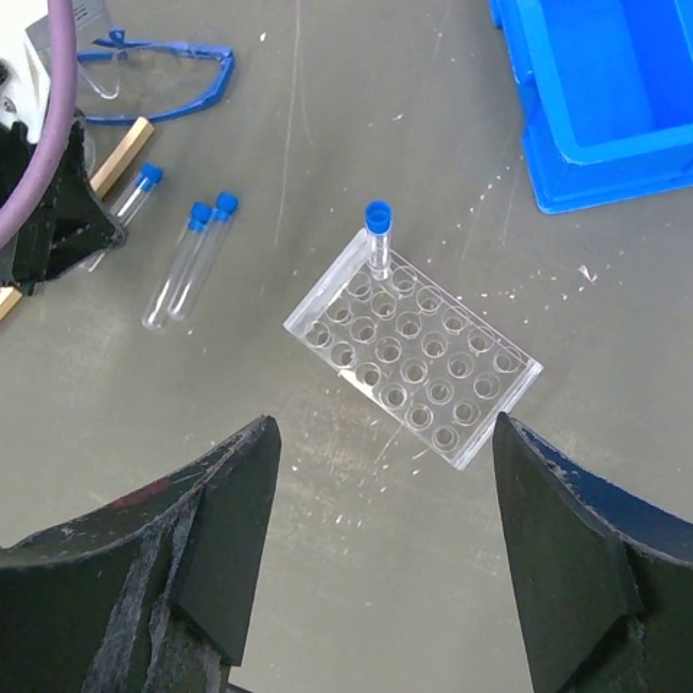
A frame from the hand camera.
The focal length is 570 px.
If you stood in front of the camera looking at it, would the blue-capped test tube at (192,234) be on your left? Answer: no
The blue-capped test tube sits toward which compass direction, east or west, if this photo was taken with the camera level and looking south? Answer: east
